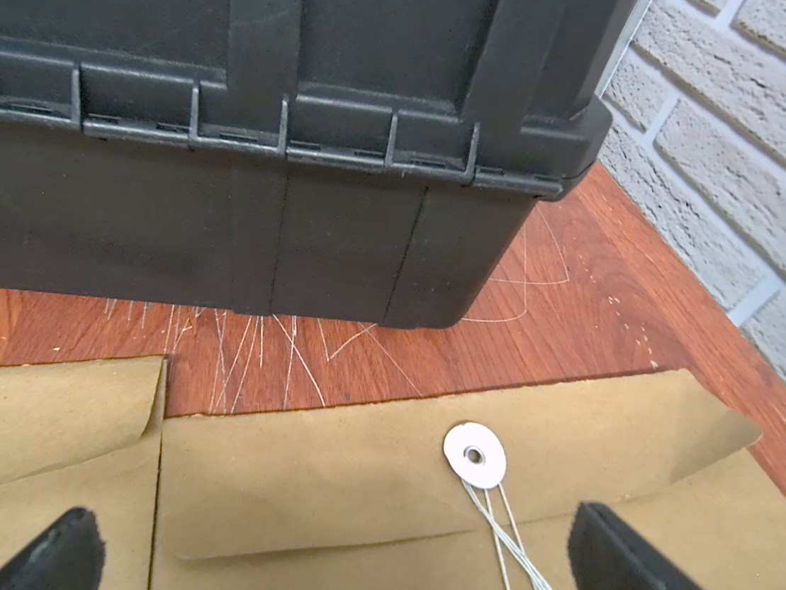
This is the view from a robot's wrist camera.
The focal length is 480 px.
how much to nudge the hand left or right for the small disc at [473, 449]
Use a full sentence.
=> Measured sideways from the fingers, the position of the small disc at [473, 449] is 2.1 inches right.
